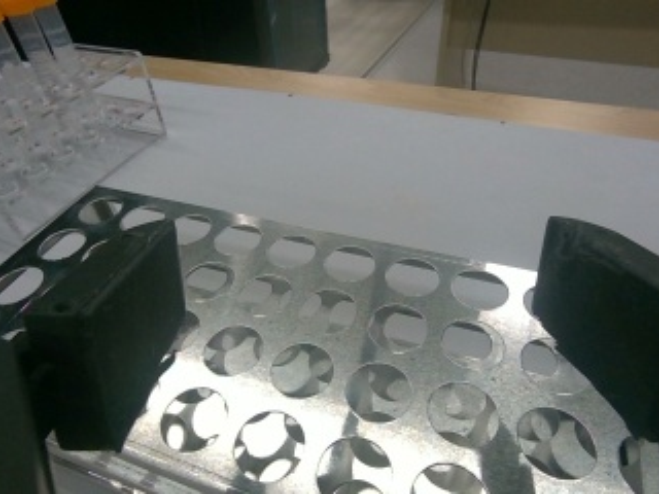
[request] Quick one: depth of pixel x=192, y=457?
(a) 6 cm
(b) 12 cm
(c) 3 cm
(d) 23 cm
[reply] (b)
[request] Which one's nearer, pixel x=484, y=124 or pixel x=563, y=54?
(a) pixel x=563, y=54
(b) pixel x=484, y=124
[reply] (b)
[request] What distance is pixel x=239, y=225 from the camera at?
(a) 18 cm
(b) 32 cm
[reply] (a)
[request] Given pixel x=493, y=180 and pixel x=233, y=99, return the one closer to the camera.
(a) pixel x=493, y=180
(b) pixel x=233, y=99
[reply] (a)
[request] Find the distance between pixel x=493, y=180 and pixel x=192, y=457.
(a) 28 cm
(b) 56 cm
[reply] (a)
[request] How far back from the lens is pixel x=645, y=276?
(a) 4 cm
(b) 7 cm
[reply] (b)
